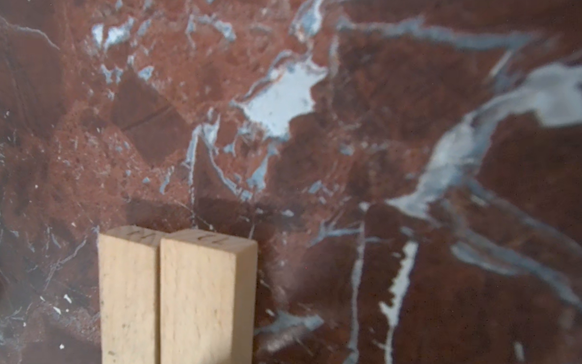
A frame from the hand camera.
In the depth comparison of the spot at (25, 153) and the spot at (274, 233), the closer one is the spot at (274, 233).
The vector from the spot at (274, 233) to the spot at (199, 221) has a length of 2.5 cm.
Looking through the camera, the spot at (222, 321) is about 8.1 cm away.
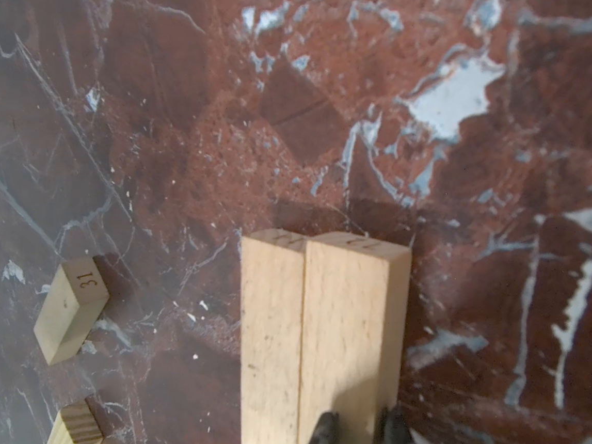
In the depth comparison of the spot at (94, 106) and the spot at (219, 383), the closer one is the spot at (219, 383).
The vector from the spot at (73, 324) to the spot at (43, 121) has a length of 11.0 cm.
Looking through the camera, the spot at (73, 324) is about 21.3 cm away.
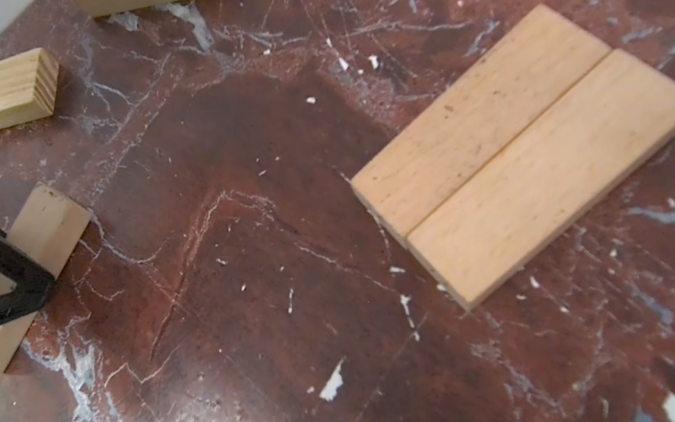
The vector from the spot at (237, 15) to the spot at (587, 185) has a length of 14.7 cm.
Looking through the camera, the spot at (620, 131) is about 15.3 cm away.
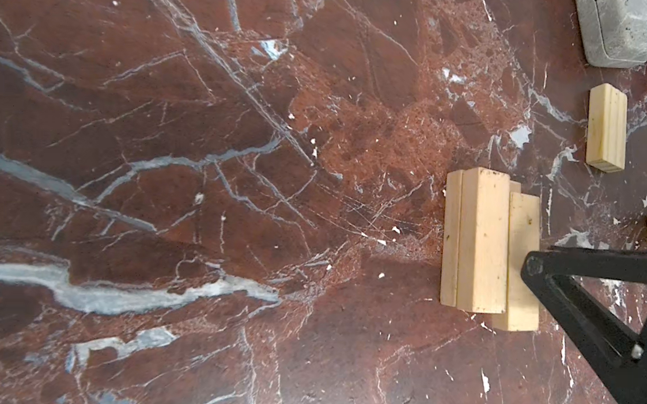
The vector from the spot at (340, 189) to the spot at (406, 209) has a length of 4.2 cm.
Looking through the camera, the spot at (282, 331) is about 19.3 cm away.
